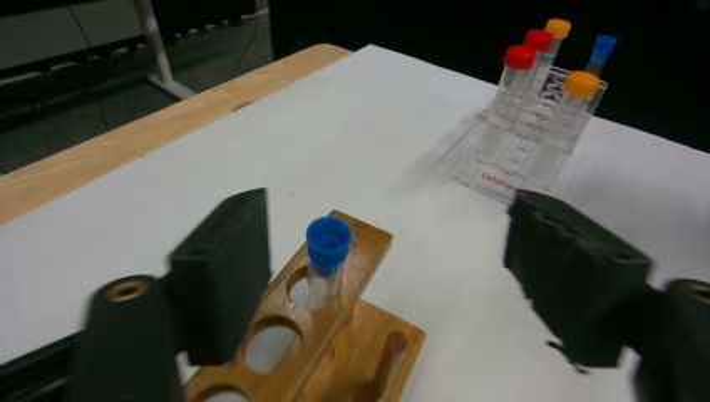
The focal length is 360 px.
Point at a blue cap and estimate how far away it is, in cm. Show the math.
Location: (329, 231)
Edges: (329, 216), (329, 275)
Size in the image = 275 - 216 = 59 px
Physical size ≈ 2.1 cm
Depth = focal length * physical size / size in the image = 360 * 2.1 / 59 = 12.8 cm
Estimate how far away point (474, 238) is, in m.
0.299
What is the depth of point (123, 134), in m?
0.402
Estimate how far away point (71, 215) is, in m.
0.286
